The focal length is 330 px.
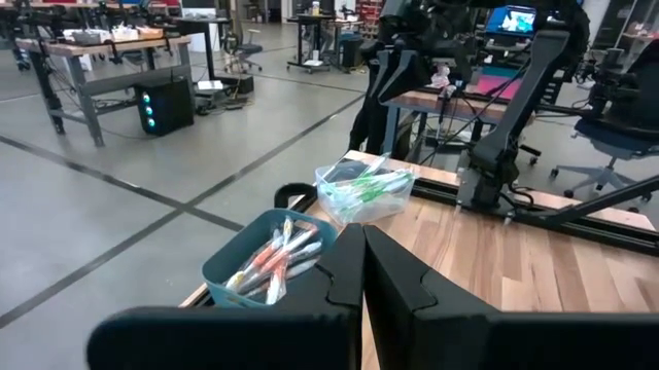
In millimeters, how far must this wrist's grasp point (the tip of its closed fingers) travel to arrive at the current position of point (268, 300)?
410

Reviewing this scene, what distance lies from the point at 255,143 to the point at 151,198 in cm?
118.6

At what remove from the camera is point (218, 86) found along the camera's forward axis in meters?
4.22

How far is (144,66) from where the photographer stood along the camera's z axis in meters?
3.89

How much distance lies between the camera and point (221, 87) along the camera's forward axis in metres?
4.22

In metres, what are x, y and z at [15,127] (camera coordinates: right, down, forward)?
(-3.081, -0.585, 3.225)

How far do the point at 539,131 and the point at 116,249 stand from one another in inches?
163.13

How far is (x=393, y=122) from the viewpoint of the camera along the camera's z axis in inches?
73.08

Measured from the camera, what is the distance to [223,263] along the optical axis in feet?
1.67

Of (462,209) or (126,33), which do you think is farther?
(126,33)

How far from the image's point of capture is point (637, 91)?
4.875 ft

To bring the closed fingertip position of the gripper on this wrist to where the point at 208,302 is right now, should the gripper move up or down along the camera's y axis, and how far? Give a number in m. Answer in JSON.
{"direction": "down", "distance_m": 0.155}

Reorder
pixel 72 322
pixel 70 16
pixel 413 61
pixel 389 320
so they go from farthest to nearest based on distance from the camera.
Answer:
pixel 70 16, pixel 72 322, pixel 413 61, pixel 389 320

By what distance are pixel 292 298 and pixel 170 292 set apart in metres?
1.79

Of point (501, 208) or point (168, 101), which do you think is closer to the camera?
point (501, 208)

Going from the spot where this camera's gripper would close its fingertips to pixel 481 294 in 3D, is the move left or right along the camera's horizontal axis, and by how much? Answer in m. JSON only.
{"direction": "right", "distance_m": 0.241}

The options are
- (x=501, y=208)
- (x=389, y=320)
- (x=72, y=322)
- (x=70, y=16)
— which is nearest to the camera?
(x=389, y=320)

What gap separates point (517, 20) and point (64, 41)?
366.8cm

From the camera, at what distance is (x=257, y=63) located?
602.4cm

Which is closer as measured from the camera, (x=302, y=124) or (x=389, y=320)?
(x=389, y=320)

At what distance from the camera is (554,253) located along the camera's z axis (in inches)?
25.82

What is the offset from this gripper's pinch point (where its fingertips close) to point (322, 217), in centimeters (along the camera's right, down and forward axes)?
(-2.9, 4.5, 61.6)

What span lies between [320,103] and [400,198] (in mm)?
3997

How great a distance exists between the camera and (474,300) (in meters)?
0.06

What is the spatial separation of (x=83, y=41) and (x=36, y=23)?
0.45 m

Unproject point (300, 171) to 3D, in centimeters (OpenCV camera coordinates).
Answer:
(-26.0, -13.8, 277.9)

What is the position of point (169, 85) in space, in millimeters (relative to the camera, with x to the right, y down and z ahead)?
(-1576, -993, 3224)
